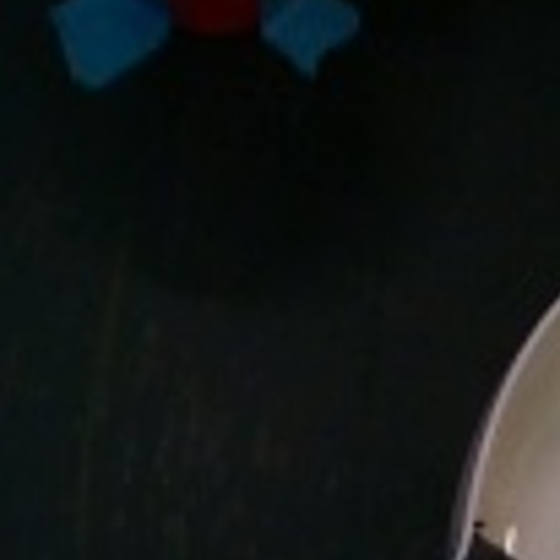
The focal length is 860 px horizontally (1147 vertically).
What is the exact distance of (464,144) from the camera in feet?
0.843

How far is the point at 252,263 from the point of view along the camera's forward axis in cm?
24.6

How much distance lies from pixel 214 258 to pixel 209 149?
2.5cm

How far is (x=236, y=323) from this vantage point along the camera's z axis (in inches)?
9.47

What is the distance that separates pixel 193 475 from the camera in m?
0.226

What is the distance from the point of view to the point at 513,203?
0.251 m

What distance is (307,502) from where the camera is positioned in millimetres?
224

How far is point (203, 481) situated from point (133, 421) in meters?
0.022

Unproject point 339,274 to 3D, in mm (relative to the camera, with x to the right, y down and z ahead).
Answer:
(17, -1, 246)

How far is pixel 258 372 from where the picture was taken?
0.236 m

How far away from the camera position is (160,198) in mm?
252

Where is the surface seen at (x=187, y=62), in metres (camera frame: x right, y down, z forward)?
(-0.025, -0.046, 0.265)

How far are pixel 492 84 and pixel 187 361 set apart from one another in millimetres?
111

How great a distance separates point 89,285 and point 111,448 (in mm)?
35

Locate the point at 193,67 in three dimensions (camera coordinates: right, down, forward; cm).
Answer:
(-2.4, -4.5, 26.4)

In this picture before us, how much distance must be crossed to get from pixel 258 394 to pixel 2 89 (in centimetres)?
9.7

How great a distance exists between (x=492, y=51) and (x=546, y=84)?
1.8 centimetres

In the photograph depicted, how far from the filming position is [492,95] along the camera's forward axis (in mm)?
261
